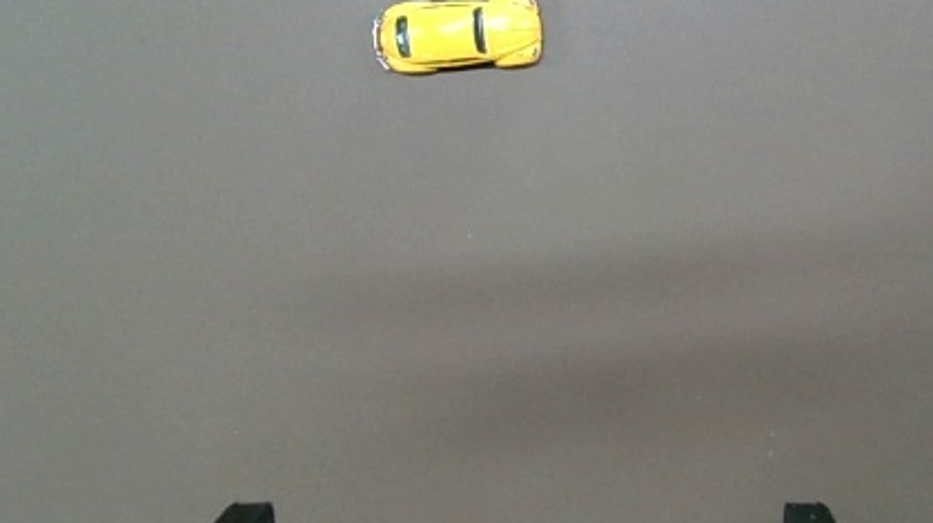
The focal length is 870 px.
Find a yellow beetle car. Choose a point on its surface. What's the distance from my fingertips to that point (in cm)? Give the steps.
Where the fingertips would meet: pixel (531, 522), depth: about 16.4 cm
Yellow beetle car: pixel (462, 32), depth: about 54.7 cm
Forward = object depth - fingertip depth = 54.7 - 16.4 = 38.3 cm
Right of the fingertips: about -6.8 cm
Down from the fingertips: about -16.6 cm
Straight-line distance = sqrt(forward^2 + right^2 + down^2) = sqrt(38.3^2 + (-6.8)^2 + (-16.6)^2) = 42.3 cm
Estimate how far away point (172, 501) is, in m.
0.634
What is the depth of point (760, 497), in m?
0.636
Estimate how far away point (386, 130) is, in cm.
59.0
